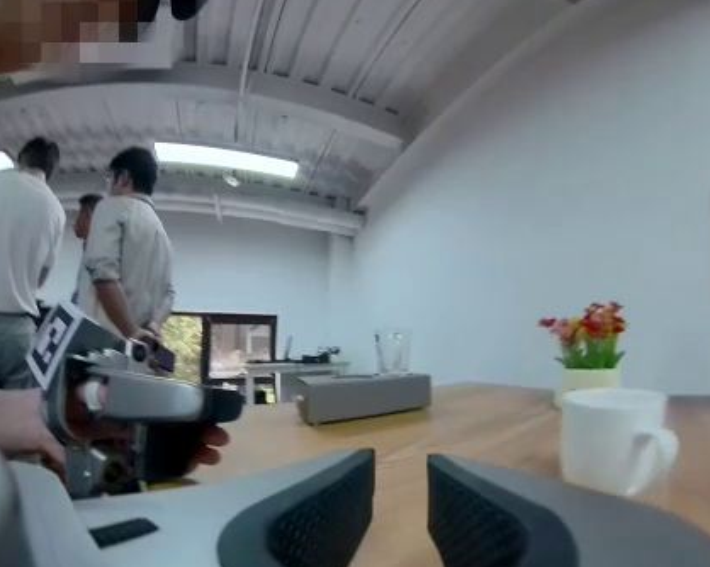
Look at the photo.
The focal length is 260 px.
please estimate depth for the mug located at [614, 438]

3.6 in

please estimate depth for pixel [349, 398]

15.7 in

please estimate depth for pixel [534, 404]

15.5 in

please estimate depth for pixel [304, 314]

140.7 in

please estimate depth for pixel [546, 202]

41.5 in

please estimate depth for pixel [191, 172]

118.8 in

